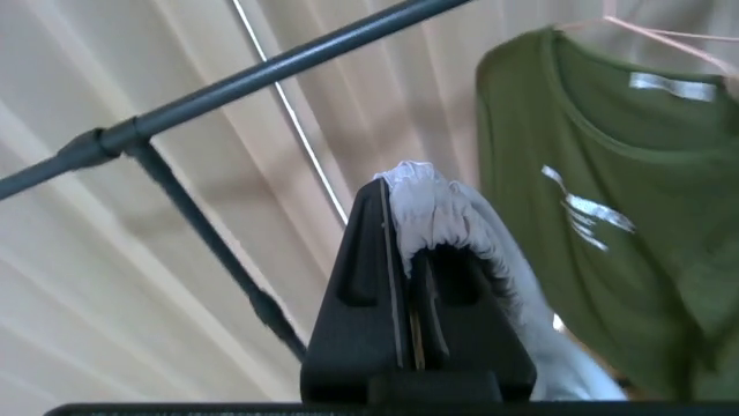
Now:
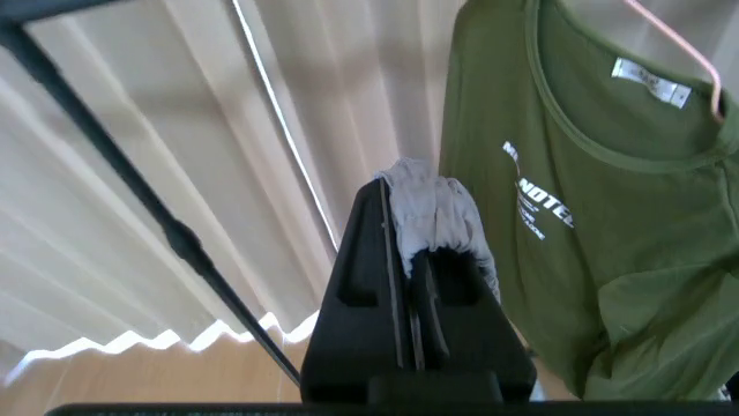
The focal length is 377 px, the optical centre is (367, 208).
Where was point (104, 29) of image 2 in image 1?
[176, 137]
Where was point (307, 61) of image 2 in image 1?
[347, 133]
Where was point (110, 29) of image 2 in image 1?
[181, 136]
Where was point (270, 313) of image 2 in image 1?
hidden
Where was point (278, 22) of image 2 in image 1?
[321, 105]
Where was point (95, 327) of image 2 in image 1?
out of view
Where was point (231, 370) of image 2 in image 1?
out of view
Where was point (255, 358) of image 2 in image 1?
out of view
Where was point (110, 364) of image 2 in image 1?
out of view
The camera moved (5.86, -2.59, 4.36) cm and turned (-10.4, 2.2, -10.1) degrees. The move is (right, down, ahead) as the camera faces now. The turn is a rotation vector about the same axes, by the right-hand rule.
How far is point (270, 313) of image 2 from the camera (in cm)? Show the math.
Same point in image 1: hidden, so can't triangulate
Estimated depth ≈ 103.6 cm
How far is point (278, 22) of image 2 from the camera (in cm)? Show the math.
Same point in image 1: (321, 105)
Lens distortion: small
With the camera's turn undone = (321, 105) rotated by (10.4, -2.2, 10.1) degrees = (329, 18)
Parallax in x = 329 − 278 = 51 px
Pixels from centre = 329 − 367 = -38 px
Depth = (focal length × move right − pixels from centre × move ahead) ÷ parallax = (377 × 5.86 − (-38) × 4.36) ÷ 51 = (2209.22 − (-165.68)) ÷ 51 = 2374.9 ÷ 51 = 46.6 cm
